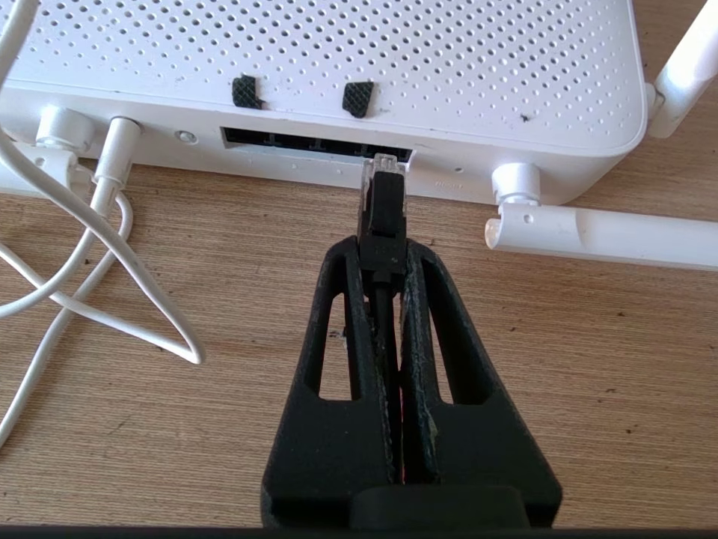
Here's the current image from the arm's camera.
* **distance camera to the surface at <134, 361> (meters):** 0.142
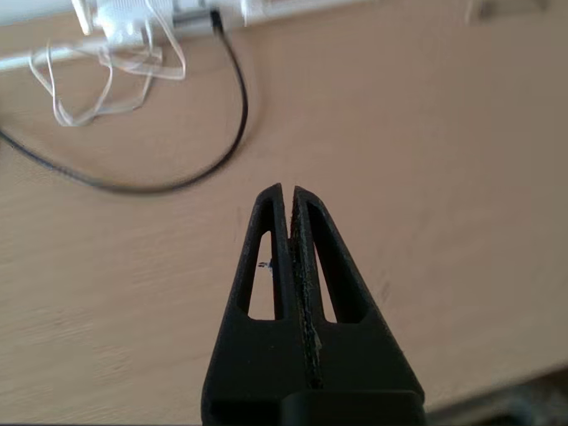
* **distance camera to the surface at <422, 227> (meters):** 0.329
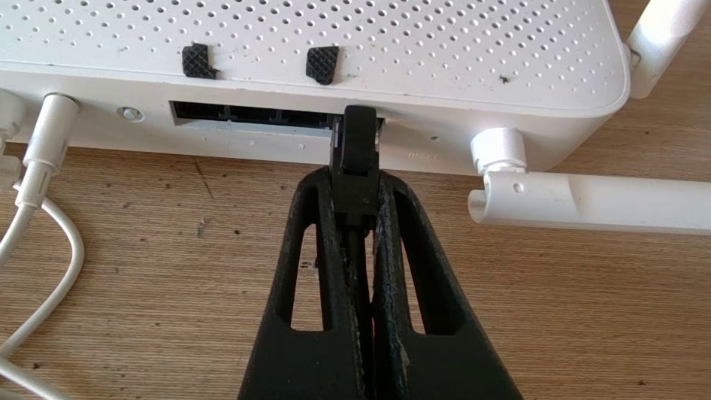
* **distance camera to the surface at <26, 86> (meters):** 0.116
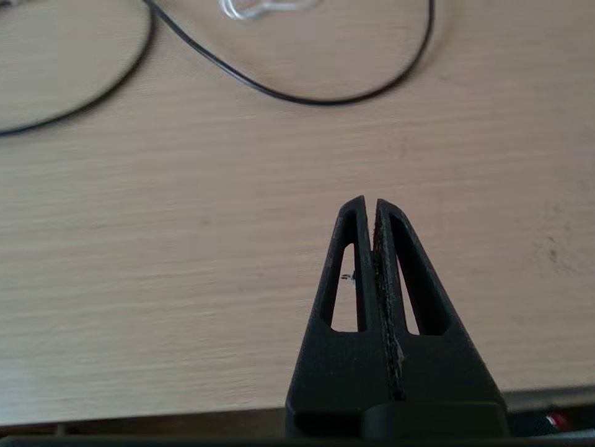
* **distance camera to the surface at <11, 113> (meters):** 0.369
